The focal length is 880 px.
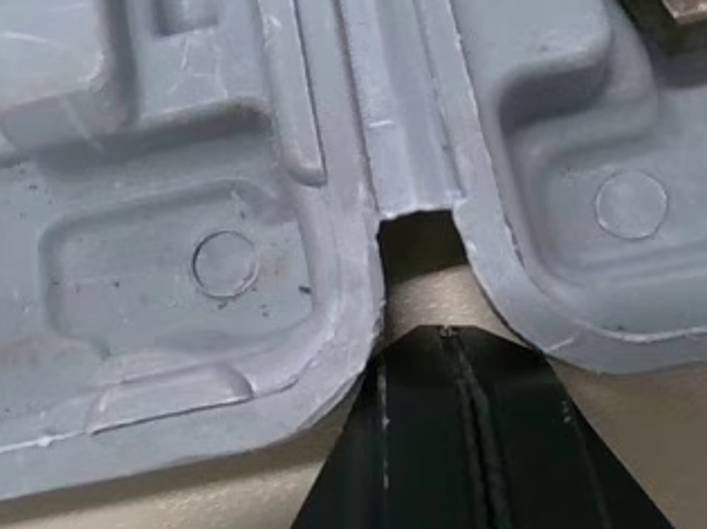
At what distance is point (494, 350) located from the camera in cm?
8.6

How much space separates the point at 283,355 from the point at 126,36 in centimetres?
4.3

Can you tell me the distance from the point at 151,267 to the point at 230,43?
0.03m

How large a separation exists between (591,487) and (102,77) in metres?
0.07

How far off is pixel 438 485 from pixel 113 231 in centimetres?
5.9

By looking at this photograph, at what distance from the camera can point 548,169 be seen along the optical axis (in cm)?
10.0

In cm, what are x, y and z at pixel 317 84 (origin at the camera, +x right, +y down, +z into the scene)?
(-0.4, -1.9, 9.2)

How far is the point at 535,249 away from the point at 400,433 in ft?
0.09

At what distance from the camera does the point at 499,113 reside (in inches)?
3.56

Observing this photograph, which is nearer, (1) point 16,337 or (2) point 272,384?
(2) point 272,384

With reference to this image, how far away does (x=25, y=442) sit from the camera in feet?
0.28

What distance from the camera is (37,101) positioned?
0.10 meters

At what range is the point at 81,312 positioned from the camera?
10.5 cm

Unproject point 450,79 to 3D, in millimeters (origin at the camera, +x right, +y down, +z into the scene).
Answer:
(10, -19, 90)

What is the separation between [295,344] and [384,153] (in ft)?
0.07

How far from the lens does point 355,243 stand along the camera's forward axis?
0.09 meters

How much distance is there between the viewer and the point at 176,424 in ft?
0.28

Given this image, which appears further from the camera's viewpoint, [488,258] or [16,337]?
[16,337]

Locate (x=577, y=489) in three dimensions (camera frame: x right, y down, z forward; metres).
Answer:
(0.017, 0.017, 0.066)

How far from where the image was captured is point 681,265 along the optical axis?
90 mm
